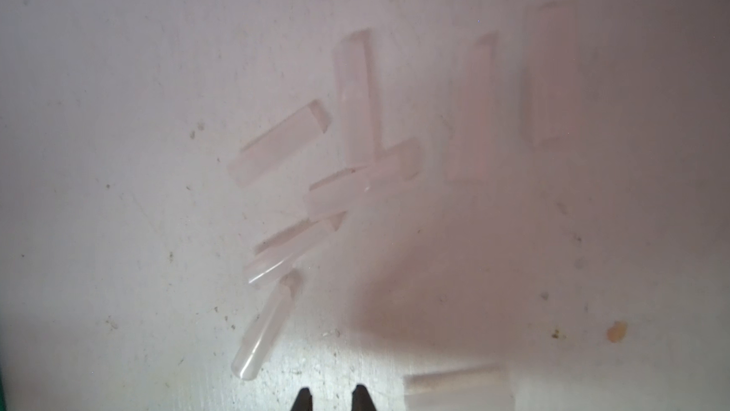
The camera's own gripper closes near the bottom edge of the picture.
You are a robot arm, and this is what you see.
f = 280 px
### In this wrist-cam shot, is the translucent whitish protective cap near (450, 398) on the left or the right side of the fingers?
right

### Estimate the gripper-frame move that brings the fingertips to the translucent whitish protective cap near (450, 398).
4.8 centimetres right / 2.0 centimetres down / 1.7 centimetres forward

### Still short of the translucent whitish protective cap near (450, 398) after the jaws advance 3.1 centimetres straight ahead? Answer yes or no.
no

